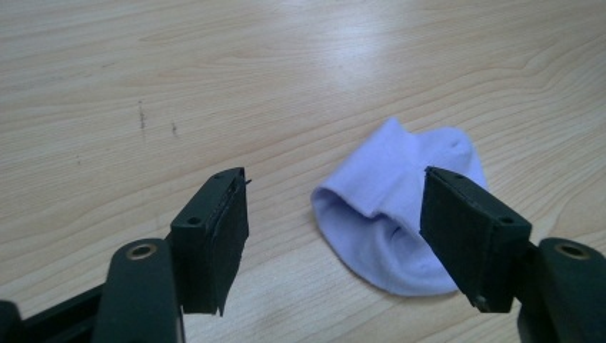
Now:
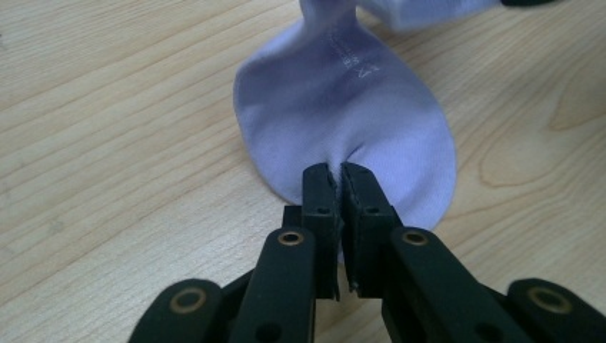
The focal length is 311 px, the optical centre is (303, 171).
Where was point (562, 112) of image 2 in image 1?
[560, 226]
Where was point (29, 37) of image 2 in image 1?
[193, 131]
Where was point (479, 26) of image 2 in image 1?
[499, 156]
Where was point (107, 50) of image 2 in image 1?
[241, 145]
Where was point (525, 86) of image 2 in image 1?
[532, 204]
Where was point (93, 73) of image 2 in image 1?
[231, 160]
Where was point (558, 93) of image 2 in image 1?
[557, 212]
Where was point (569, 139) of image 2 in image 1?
hidden
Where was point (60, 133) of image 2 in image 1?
hidden
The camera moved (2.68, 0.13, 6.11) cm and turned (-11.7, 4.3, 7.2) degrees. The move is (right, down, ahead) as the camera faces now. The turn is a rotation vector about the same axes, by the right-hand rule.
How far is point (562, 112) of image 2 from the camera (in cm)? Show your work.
Same point in image 1: (560, 226)
Lens distortion: small
With the camera's turn undone = (560, 226) rotated by (11.7, -4.3, -7.2) degrees = (523, 132)
Disparity in x = 523 - 562 = -39 px
Pixels from centre = 523 - 303 = 220 px
Depth = (focal length * move right - pixels from centre * move ahead) / disparity = (311 * 2.68 - 220 * 6.11) / (-39) = (833.48 - 1344.2) / (-39) = -510.72 / (-39) = 13.1 cm
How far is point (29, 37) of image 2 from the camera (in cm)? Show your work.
Same point in image 1: (193, 131)
Lens distortion: small
With the camera's turn undone = (193, 131) rotated by (11.7, -4.3, -7.2) degrees = (152, 79)
Disparity in x = 152 - 29 = 123 px
Pixels from centre = 152 - 303 = -151 px
Depth = (focal length * move right - pixels from centre * move ahead) / disparity = (311 * 2.68 - (-151) * 6.11) / 123 = (833.48 - (-922.61)) / 123 = 1756.09 / 123 = 14.3 cm
